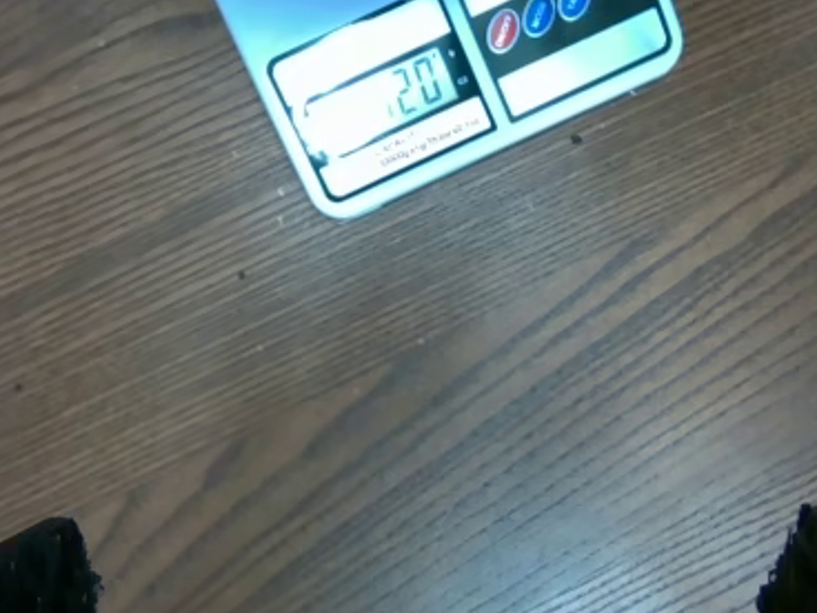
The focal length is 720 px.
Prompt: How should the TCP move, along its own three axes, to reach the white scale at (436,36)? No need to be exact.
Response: 0.00 metres left, 0.05 metres up, 0.21 metres forward

